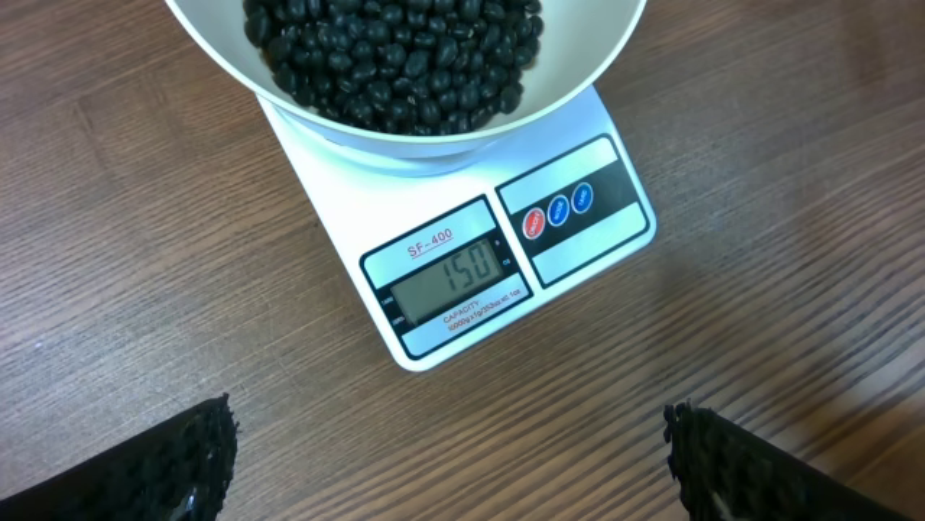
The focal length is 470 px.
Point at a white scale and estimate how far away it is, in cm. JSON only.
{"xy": [470, 243], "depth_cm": 22.5}
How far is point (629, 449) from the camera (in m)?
0.250
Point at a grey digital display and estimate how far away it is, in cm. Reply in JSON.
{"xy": [467, 272], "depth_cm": 22.5}
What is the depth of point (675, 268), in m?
0.263
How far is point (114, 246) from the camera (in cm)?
22.0
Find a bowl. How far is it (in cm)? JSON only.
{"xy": [588, 23], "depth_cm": 18.5}
